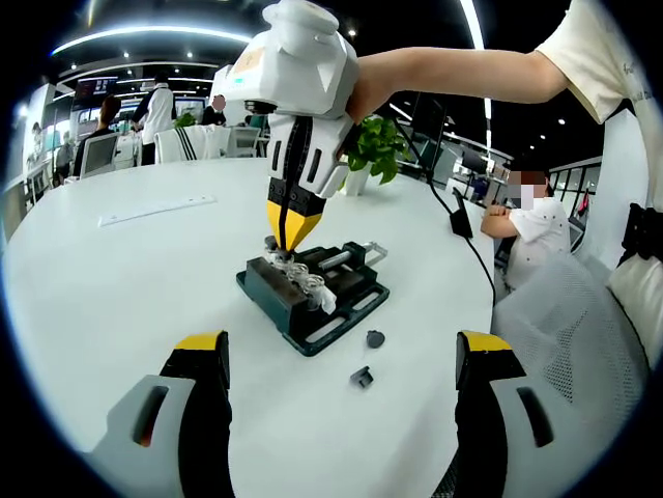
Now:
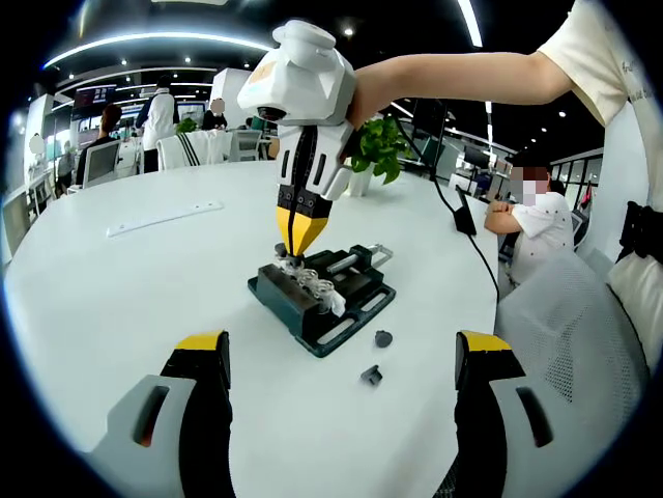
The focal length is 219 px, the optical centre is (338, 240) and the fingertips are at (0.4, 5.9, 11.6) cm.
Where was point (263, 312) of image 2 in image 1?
[251, 308]
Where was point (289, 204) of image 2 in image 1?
[280, 200]
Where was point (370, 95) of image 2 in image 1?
[373, 86]
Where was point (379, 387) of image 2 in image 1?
[370, 389]
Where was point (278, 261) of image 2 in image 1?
[267, 255]
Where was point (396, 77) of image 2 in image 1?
[398, 68]
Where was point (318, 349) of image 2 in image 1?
[306, 347]
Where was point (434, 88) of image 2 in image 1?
[435, 82]
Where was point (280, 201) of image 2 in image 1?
[271, 195]
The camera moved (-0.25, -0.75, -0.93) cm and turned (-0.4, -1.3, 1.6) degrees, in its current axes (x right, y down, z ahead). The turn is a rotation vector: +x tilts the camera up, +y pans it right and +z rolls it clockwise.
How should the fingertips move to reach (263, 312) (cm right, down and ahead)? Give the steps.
Match in image 1: (251, 308)
Lens distortion: small
Corrected for the turn = (251, 308) rotated by (0.4, 1.3, -1.6) degrees = (259, 308)
Disparity in x = 259 - 263 = -4 px, too small to triangulate
Depth ≈ 22.4 cm
Right of the camera ≈ -8.3 cm
Down from the camera ≈ 8.0 cm
Offset = (right, down, depth) - fingertips = (-8.3, 8.0, 22.4) - (0.4, 5.9, 11.6) = (-8.7, 2.1, 10.8) cm
Between the fingers? no
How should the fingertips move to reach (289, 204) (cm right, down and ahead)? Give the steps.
Match in image 1: (280, 200)
Lens distortion: small
Corrected for the turn = (280, 200) rotated by (0.4, 1.3, -1.6) degrees = (284, 200)
Disparity in x = 284 - 289 = -5 px, too small to triangulate
Depth ≈ 20.1 cm
Right of the camera = (x - centre x) · depth / focal length = (289 - 338) · 20.1 / 219 = -4.5 cm
Down from the camera = (y - centre y) · depth / focal length = (204 - 240) · 20.1 / 219 = -3.3 cm
Offset = (right, down, depth) - fingertips = (-4.5, -3.3, 20.1) - (0.4, 5.9, 11.6) = (-4.9, -9.2, 8.5) cm
Between the fingers? no
